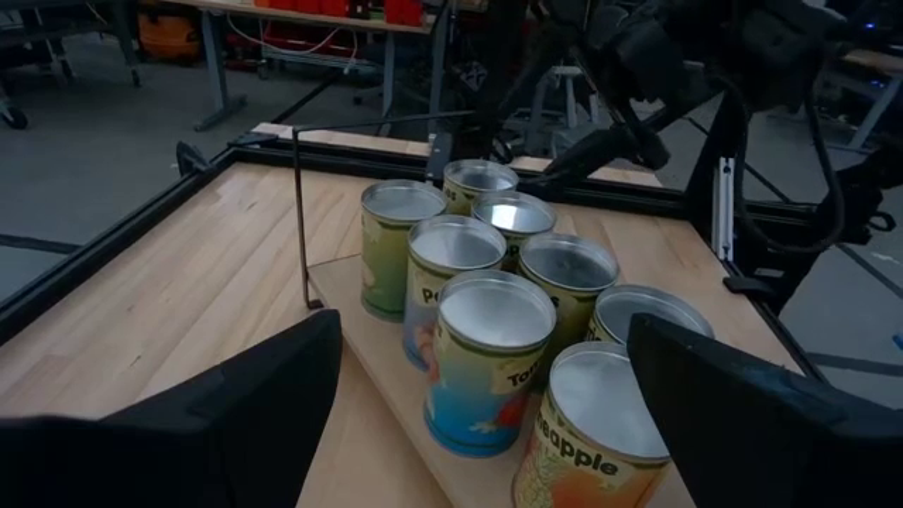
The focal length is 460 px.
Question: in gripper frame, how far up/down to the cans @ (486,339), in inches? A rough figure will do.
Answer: 3 down

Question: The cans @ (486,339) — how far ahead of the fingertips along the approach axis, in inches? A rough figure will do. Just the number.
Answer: 5

